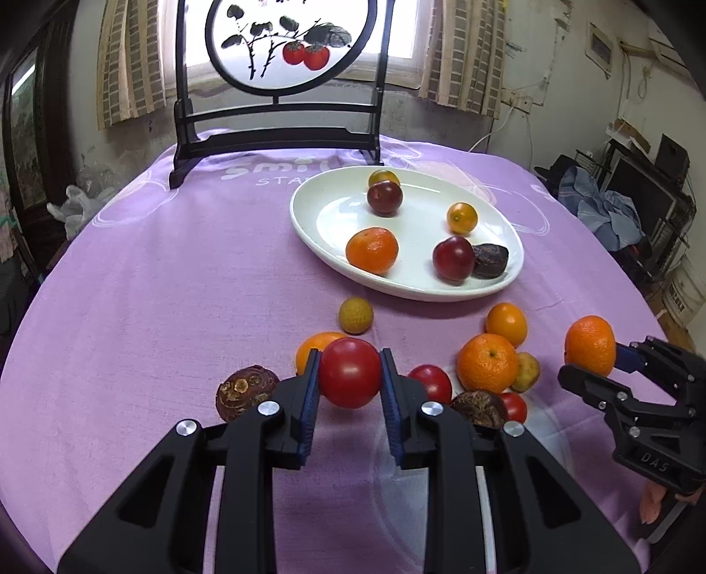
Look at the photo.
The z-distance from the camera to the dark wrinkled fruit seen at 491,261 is 226 millimeters.
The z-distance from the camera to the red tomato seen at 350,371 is 102 millimeters.
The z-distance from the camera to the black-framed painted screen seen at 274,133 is 400 millimeters.
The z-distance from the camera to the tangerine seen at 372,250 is 209 millimeters.
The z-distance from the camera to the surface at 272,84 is 335 millimeters.
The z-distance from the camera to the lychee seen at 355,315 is 188 millimeters.
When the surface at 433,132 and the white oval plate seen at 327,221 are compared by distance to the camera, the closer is the white oval plate seen at 327,221.
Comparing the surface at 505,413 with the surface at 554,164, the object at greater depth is the surface at 554,164.
